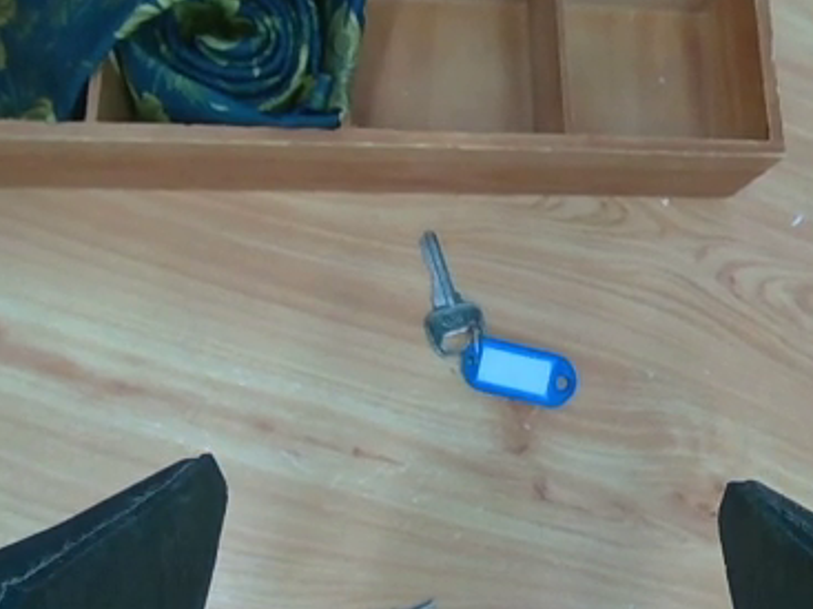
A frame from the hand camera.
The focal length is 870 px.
Depth estimate for the blue-tagged key at (503,368), please.
1: 4.2 cm
2: 17.4 cm
3: 35.6 cm
4: 8.6 cm
3

Depth estimate for the wooden tray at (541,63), please.
1: 36.5 cm
2: 52.8 cm
3: 25.2 cm
4: 17.4 cm
1

how much do we shift the wrist sideways to center the fingers on the wooden tray
1: left by 2.5 cm
2: right by 2.5 cm
2

Tell me whether the blue-tagged key at (503,368) is left or right of the end effector.
1: right
2: left
1

